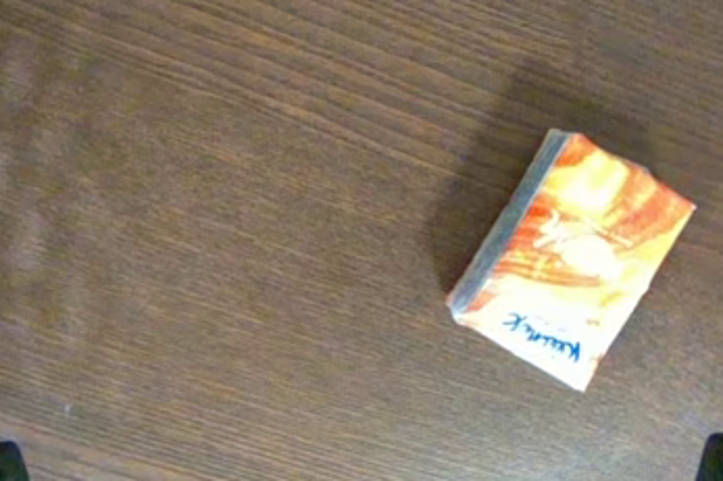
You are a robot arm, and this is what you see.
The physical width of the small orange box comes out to 0.053 m.
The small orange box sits 0.221 m from the camera.
